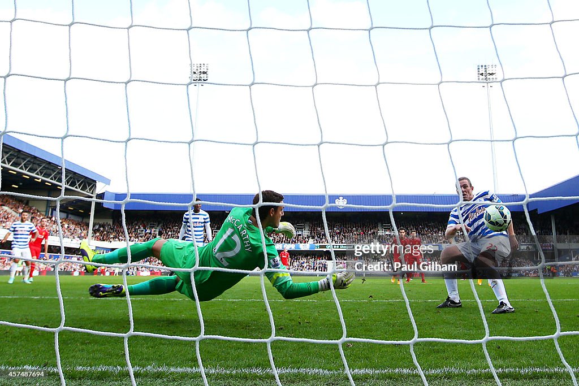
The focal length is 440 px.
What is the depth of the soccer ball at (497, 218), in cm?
403.1
